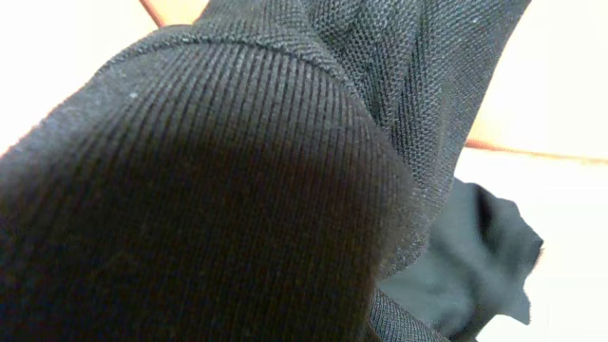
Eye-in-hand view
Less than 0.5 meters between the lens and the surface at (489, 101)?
Yes
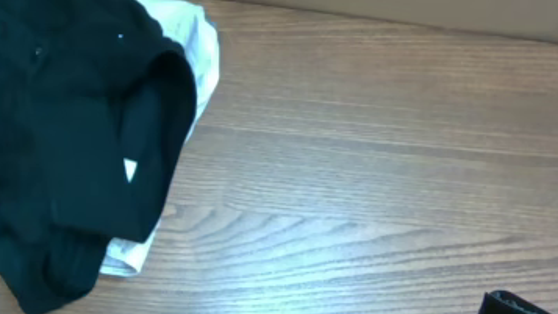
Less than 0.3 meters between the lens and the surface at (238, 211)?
No
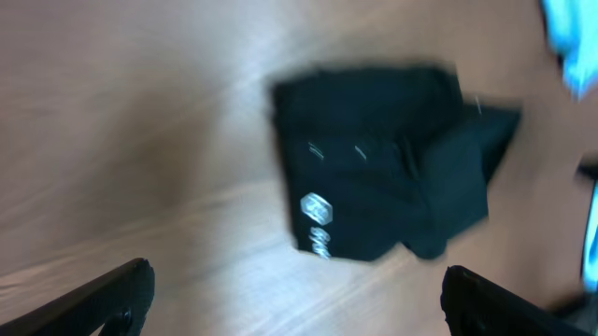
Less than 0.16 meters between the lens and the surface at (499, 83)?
No
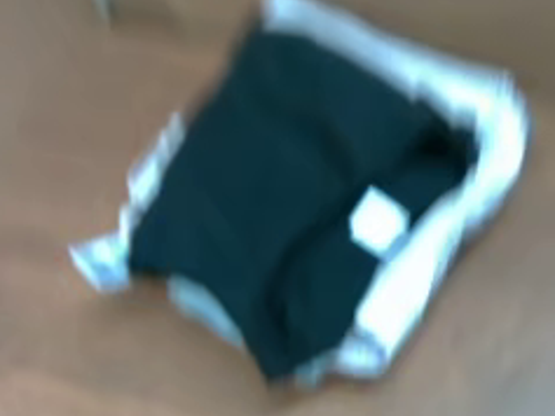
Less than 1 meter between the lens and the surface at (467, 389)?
Yes
